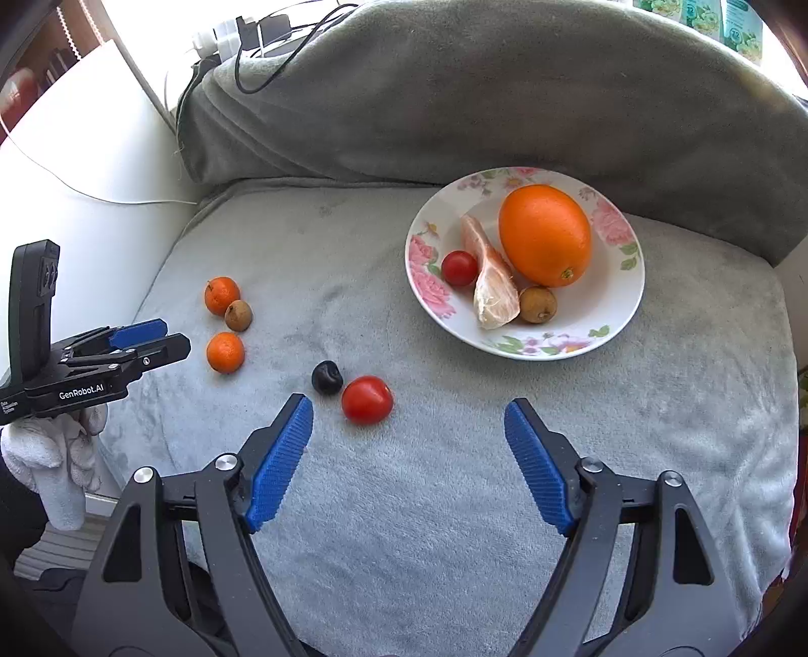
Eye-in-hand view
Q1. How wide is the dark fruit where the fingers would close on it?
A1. around 2.2 centimeters

